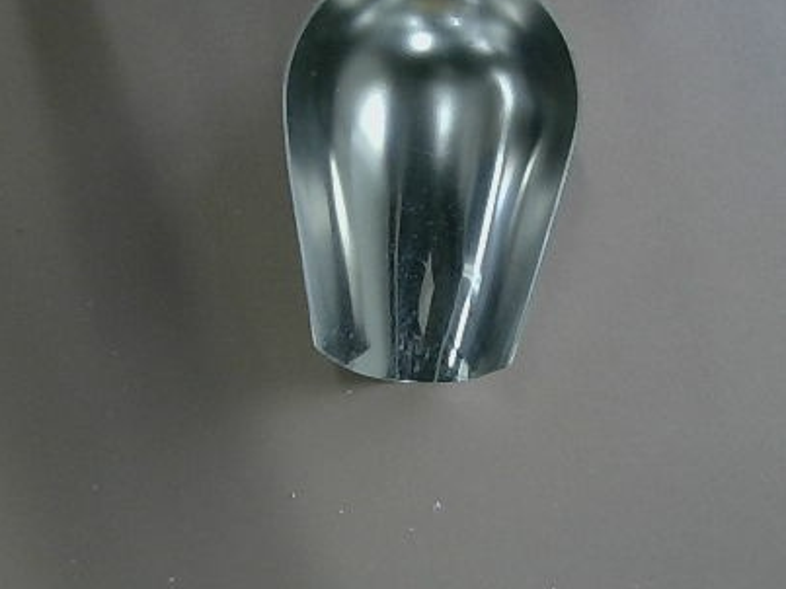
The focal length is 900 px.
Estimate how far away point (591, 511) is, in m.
0.34
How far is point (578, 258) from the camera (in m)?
0.34
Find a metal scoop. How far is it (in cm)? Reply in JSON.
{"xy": [432, 84], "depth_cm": 30.6}
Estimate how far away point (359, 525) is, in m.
0.34
